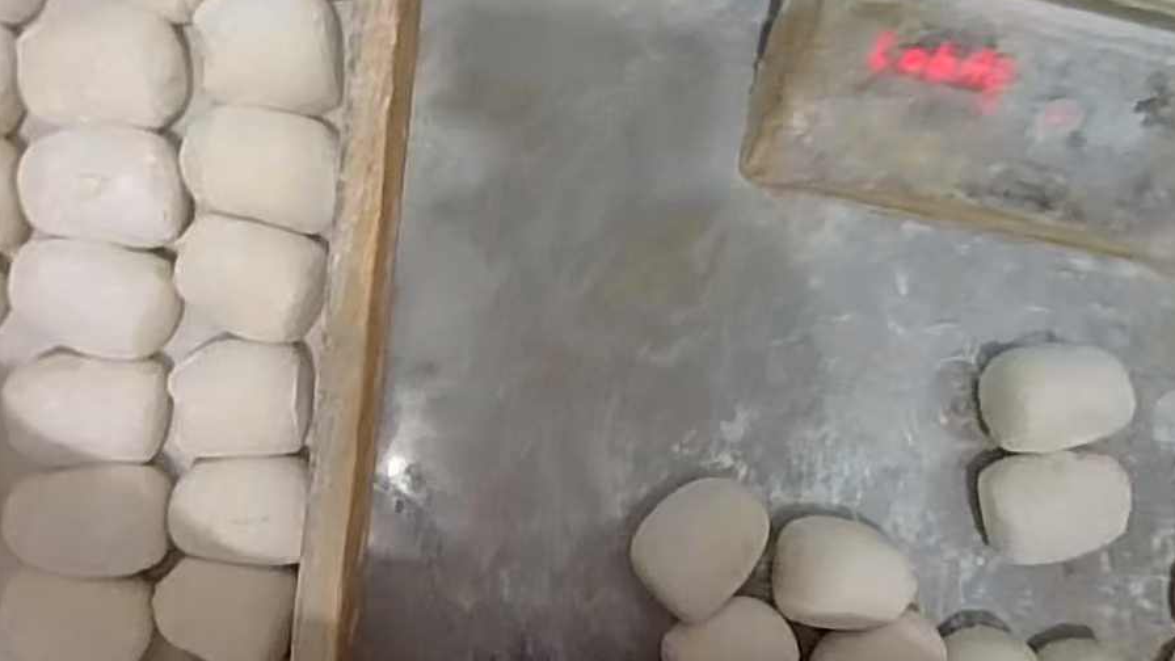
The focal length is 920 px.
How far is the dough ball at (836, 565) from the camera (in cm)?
44.0
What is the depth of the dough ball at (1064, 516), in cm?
44.3
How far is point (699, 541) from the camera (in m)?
0.417
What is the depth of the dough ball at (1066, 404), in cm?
43.3
